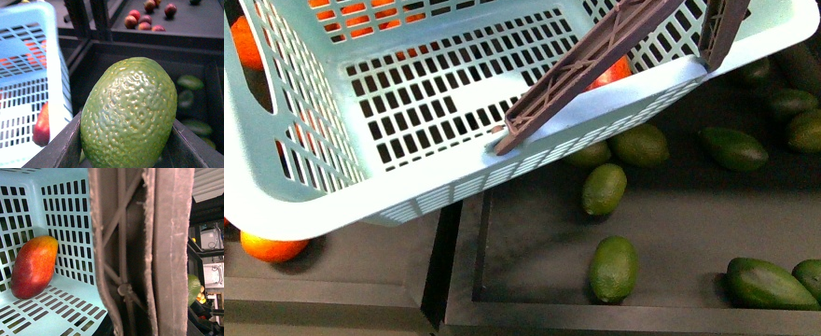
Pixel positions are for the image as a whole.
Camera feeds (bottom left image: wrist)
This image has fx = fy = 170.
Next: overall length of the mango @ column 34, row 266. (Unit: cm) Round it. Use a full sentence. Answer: The physical length of the mango @ column 34, row 266 comes to roughly 12 centimeters.
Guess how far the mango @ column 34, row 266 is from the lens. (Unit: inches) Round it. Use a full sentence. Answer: Seen from the camera, the mango @ column 34, row 266 lies at a depth of 11 inches.
